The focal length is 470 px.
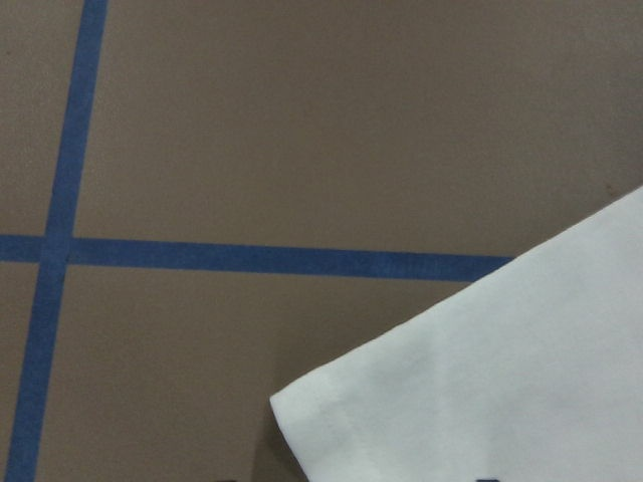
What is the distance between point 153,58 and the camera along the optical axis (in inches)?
7.26

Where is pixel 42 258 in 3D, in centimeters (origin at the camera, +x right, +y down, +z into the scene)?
(-10.0, 0.5, 16.8)

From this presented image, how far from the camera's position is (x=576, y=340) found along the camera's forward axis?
0.16 m

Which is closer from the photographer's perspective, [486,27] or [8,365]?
[8,365]

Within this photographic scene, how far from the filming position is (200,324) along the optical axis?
0.16 m

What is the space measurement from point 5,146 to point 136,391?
0.10m

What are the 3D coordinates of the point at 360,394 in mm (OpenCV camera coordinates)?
(13, 51, 159)

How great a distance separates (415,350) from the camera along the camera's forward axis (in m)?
0.16

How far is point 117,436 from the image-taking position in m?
0.16

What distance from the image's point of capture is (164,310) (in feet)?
0.54

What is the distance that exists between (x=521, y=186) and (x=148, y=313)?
14.4 cm

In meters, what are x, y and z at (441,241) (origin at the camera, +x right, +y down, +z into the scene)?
(0.044, -0.001, 0.171)

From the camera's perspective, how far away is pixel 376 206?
17.4 cm

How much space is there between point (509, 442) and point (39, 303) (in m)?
0.17

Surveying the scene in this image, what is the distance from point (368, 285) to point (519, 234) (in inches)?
2.35

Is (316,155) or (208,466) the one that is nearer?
(208,466)

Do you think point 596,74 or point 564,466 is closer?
point 564,466

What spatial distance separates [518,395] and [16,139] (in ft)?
0.68

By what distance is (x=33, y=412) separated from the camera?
0.16 meters

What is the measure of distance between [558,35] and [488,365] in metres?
0.14

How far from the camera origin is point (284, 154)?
177 millimetres
